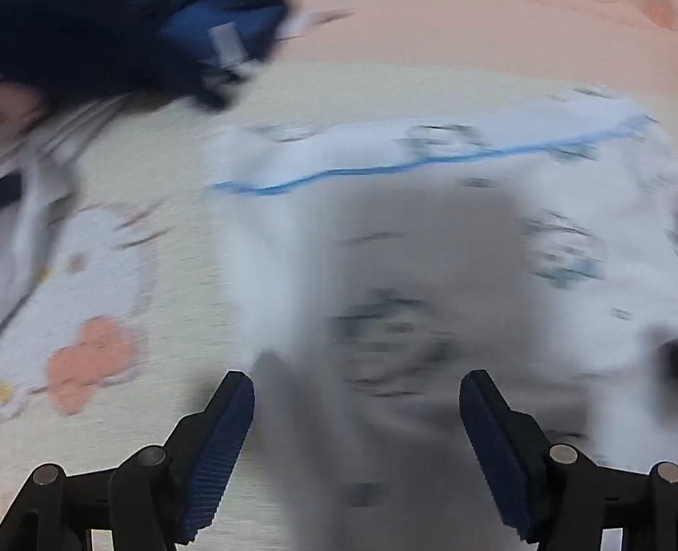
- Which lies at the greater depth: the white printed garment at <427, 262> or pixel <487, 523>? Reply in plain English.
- Comparing pixel <487, 523> and the white printed garment at <427, 262>, the more distant object is the white printed garment at <427, 262>.
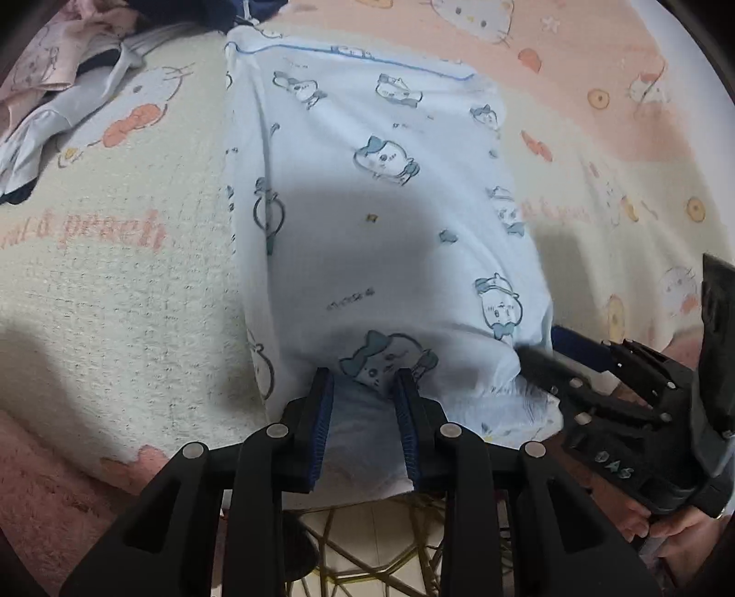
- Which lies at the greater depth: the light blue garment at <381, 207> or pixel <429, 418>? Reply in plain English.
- Comparing pixel <429, 418> and the light blue garment at <381, 207>, the more distant object is the light blue garment at <381, 207>.
